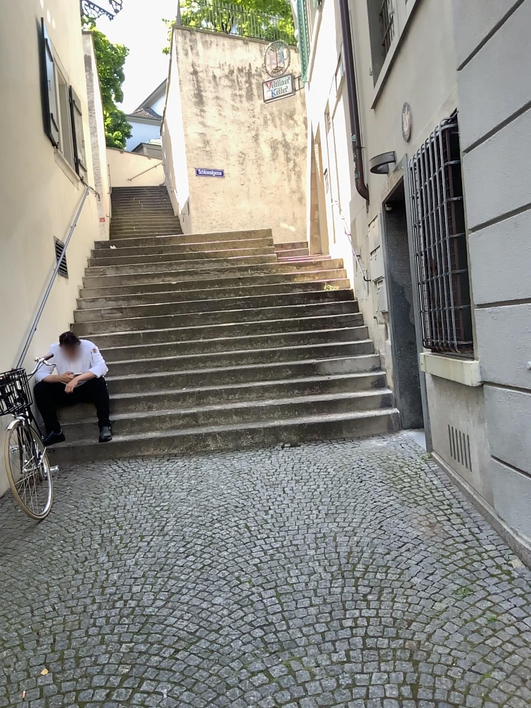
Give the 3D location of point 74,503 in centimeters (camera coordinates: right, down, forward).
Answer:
(-136, 107, 418)

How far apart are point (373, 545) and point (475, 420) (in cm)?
90

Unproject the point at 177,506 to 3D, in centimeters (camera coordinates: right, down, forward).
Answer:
(-61, 104, 400)

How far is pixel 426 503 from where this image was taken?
11.9 ft

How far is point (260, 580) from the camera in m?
2.90

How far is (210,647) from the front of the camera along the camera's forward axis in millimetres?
2402

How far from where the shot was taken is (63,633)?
257cm

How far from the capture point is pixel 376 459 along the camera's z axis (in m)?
4.65

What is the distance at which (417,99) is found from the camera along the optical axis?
3926 mm

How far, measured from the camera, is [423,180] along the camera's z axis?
12.2 ft

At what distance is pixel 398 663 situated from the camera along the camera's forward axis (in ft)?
7.18

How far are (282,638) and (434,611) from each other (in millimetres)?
653

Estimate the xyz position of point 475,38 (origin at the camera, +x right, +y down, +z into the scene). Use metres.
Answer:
(1.00, -1.50, 2.83)

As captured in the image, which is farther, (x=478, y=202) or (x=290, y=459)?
(x=290, y=459)

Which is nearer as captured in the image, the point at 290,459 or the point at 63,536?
the point at 63,536

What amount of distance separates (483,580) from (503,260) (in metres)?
1.48

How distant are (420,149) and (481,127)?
97 centimetres

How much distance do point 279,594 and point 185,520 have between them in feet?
3.79

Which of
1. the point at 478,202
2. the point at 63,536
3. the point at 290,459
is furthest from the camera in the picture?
the point at 290,459

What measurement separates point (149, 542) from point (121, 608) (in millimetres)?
716

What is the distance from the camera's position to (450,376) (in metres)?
3.61

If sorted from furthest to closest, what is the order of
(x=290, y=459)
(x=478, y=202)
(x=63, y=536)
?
(x=290, y=459)
(x=63, y=536)
(x=478, y=202)
